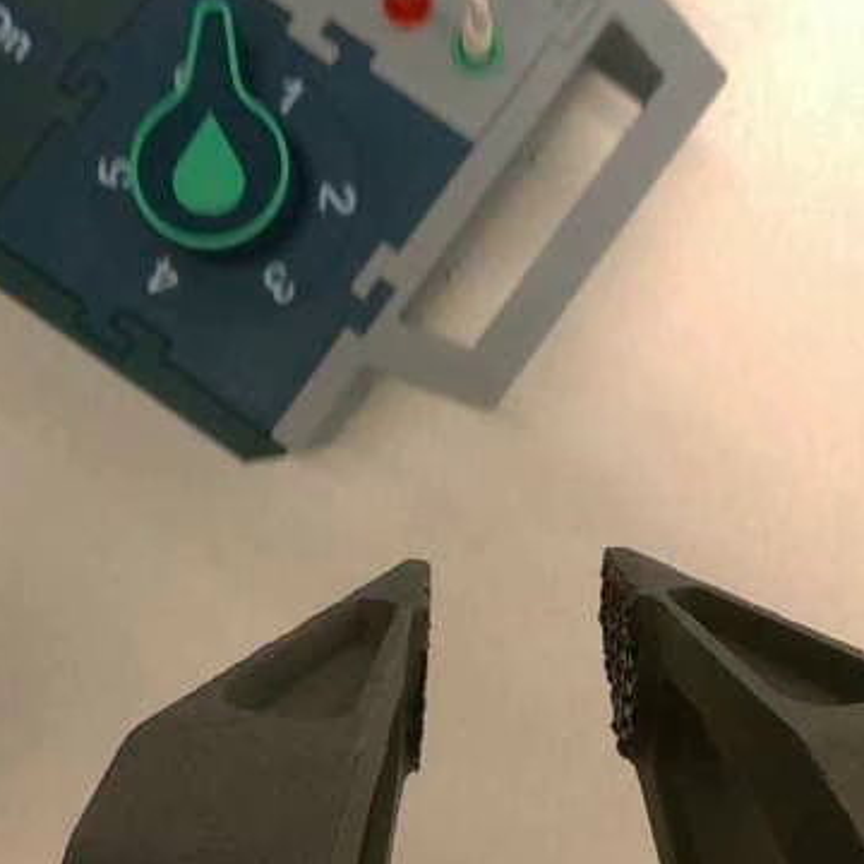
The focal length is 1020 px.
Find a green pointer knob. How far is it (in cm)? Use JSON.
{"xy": [207, 157], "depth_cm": 26.2}
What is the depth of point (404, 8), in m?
0.280
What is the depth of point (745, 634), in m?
0.106
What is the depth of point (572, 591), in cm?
37.0
